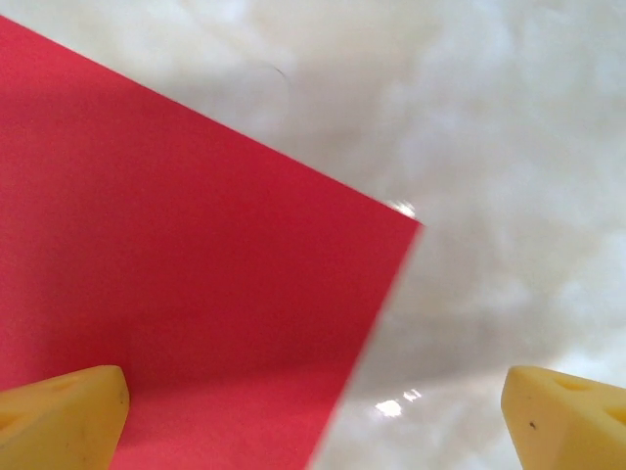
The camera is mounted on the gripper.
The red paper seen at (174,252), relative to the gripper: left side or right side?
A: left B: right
A
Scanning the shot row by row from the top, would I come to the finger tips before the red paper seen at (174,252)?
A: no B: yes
A
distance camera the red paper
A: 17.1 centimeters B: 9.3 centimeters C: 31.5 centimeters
B
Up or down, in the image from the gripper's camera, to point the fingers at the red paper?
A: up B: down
A
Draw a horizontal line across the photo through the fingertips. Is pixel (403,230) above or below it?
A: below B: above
B
